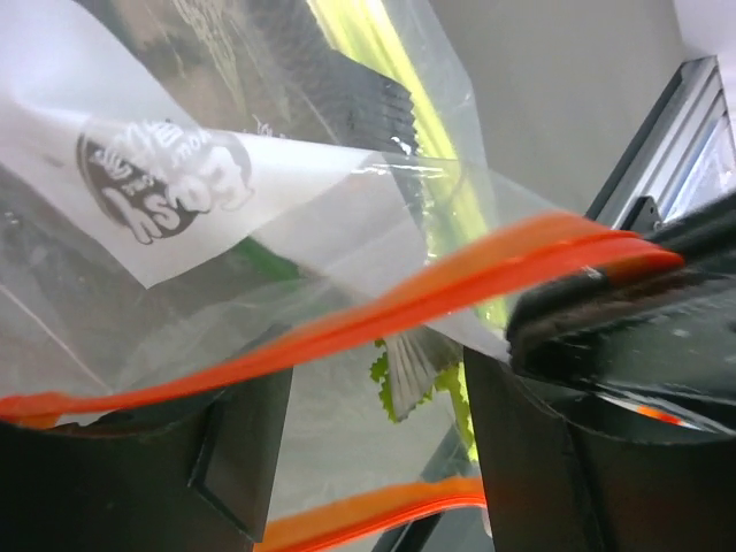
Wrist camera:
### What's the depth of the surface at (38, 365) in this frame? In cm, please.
15.8 centimeters

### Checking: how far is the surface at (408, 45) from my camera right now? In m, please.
0.248 meters

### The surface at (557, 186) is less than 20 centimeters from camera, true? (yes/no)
no

